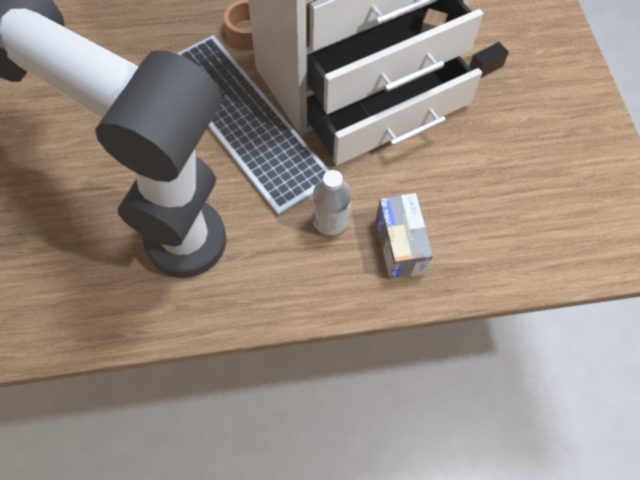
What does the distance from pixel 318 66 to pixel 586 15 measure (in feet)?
6.481

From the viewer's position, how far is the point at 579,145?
4.009 feet

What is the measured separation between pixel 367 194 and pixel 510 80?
0.410m

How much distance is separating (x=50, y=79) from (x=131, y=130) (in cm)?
24.5

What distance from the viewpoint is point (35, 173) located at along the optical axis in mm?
1177

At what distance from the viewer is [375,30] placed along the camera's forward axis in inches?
46.40

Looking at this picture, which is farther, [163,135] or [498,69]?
[498,69]

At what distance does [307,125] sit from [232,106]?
0.154 m

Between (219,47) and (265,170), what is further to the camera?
(219,47)

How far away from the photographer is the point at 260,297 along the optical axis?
1.074 m

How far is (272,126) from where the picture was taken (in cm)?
121.1

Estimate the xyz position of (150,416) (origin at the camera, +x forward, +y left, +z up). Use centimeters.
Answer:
(183.5, 49.8, -51.8)

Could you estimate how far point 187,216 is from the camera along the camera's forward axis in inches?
36.93

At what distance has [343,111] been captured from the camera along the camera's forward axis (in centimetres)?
121.8

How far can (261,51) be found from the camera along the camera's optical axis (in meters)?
1.206

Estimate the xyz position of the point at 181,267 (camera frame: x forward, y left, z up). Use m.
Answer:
(1.059, 0.235, -0.047)
